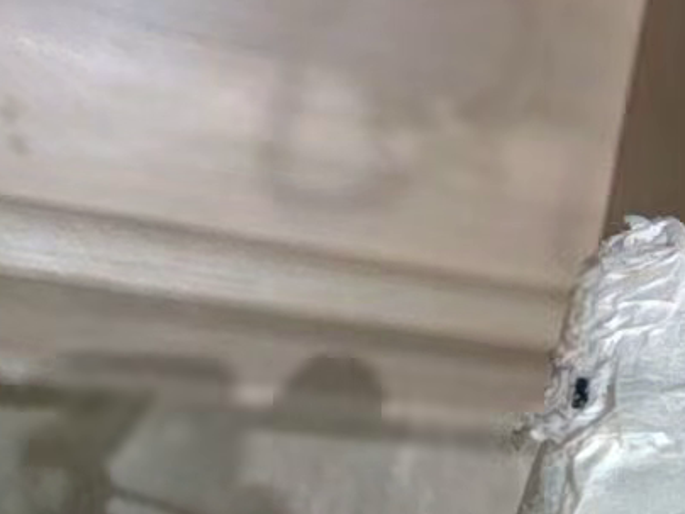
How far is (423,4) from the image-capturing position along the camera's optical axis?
518 millimetres

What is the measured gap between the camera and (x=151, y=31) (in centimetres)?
49.6

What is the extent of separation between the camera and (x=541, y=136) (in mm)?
532

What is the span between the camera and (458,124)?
0.524m

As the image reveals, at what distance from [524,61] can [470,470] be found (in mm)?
364

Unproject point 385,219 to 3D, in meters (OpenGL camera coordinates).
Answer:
(0.023, 0.017, -0.520)

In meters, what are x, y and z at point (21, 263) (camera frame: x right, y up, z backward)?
(-0.096, -0.003, -0.375)

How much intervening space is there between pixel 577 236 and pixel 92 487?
0.376 meters

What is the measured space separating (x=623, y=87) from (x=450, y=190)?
4.12 inches

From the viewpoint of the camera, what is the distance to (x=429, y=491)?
2.587 feet

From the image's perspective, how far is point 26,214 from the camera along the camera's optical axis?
0.492m

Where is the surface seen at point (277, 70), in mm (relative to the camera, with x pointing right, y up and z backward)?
(-25, 82, -507)

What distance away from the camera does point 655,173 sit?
49.9cm

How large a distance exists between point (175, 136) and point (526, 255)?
16.9 centimetres

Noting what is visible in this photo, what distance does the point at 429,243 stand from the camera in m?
0.525

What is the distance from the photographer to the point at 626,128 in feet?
1.753
